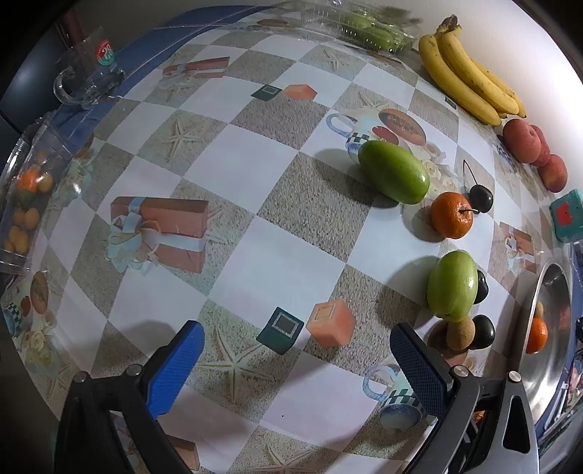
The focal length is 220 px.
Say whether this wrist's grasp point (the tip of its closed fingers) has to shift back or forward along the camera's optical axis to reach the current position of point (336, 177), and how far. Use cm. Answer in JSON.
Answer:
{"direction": "forward", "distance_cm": 2.4}

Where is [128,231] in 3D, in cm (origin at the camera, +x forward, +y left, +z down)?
(13.4, 12.6, -1.9)

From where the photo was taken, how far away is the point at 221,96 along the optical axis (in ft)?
0.54

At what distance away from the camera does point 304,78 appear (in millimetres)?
176

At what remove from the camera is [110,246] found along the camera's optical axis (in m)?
0.13

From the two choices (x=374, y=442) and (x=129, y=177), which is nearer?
(x=374, y=442)

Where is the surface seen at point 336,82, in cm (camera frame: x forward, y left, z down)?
(17.8, -4.2, -18.0)

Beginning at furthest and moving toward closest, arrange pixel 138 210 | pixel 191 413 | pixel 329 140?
pixel 329 140, pixel 138 210, pixel 191 413

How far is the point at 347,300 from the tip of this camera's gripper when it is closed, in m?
0.04

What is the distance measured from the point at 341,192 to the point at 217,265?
99 millimetres

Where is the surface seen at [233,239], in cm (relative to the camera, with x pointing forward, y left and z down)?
(14.0, 4.0, -1.1)

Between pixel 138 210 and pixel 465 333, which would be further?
pixel 138 210

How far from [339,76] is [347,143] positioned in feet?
0.34

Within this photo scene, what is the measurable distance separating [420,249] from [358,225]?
2.09 inches

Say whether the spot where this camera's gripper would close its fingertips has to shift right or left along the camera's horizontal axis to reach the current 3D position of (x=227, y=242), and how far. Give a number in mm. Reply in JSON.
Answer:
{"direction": "left", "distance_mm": 43}

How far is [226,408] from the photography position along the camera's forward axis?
117mm

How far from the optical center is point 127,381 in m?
0.05

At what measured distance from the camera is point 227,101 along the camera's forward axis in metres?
0.16

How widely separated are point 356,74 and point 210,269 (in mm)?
250

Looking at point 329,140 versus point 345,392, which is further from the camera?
point 329,140

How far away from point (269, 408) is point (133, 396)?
9.6 centimetres

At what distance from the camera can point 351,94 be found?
17.6 cm

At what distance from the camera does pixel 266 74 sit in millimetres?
174

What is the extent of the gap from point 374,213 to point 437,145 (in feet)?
0.40

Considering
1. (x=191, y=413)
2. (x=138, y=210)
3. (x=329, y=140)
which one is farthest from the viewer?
(x=329, y=140)

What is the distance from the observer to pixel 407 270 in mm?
145

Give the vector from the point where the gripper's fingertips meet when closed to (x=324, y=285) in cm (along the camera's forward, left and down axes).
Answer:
(0.8, -1.9, -1.7)
